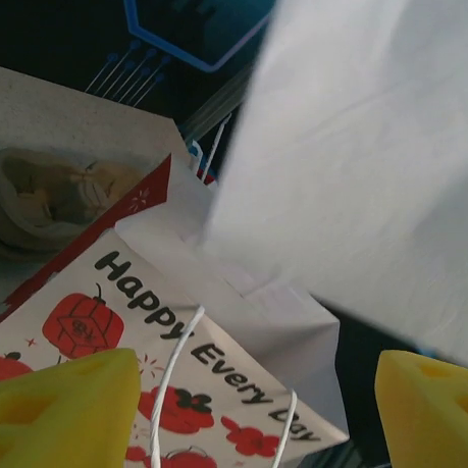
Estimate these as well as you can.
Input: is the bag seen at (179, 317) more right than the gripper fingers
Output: nope
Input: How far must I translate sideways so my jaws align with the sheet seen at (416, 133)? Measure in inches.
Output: right by 1.9 inches
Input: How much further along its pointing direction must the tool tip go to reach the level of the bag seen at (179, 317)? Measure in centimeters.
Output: approx. 10.5 centimeters
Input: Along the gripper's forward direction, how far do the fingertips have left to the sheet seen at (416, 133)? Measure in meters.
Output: approx. 0.052 meters
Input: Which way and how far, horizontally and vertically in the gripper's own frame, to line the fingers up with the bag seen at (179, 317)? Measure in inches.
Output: left by 1.7 inches; down by 2.9 inches
